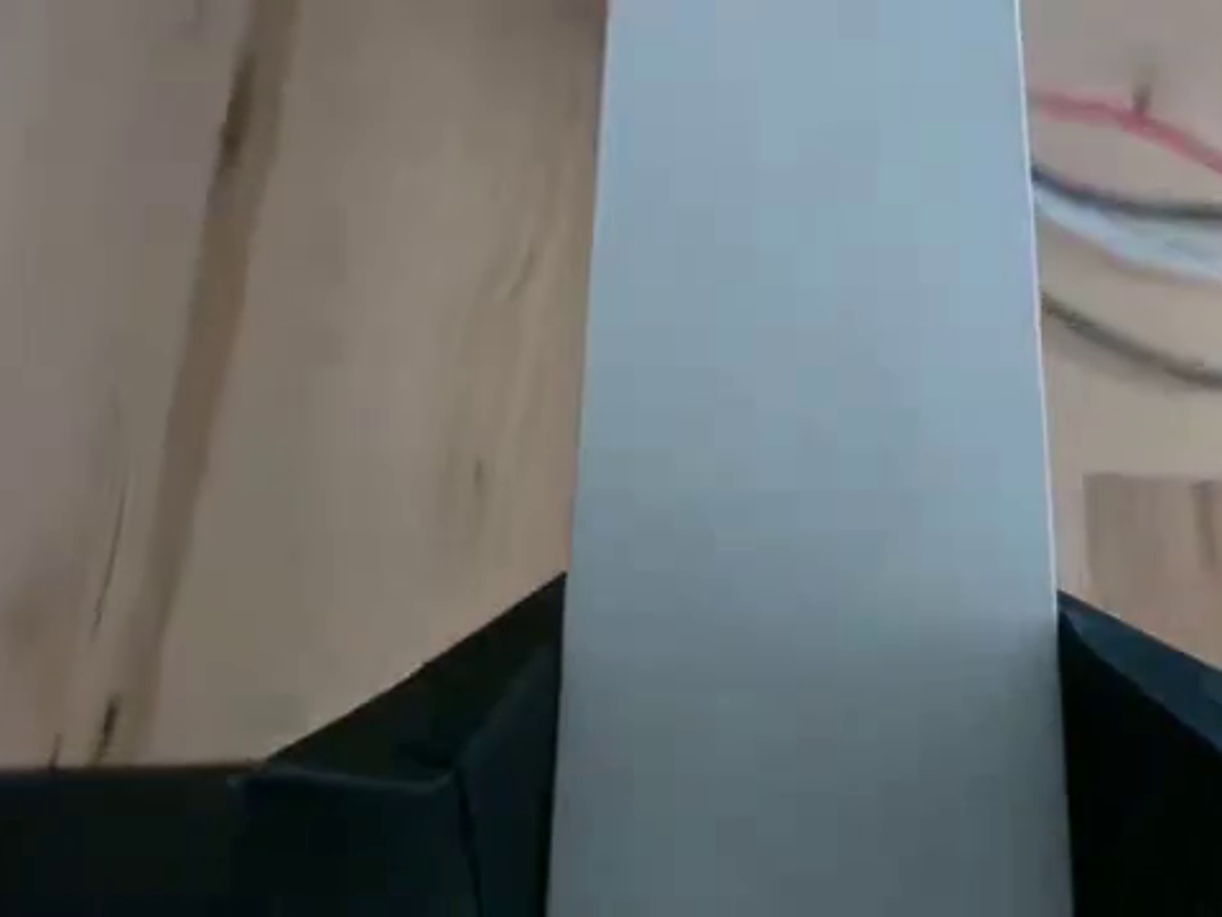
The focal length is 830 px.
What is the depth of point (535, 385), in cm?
15.9
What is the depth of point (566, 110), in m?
0.173
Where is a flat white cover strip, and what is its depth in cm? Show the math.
Position in the image: (808, 383)
Opposite edges: (579, 458), (1047, 458)
Apparent size = 1047 - 579 = 468 px
Real size ~ 4.9 cm
Depth = focal length * real size / apparent size = 830 * 4.9 / 468 = 8.7 cm
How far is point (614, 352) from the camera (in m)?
0.089
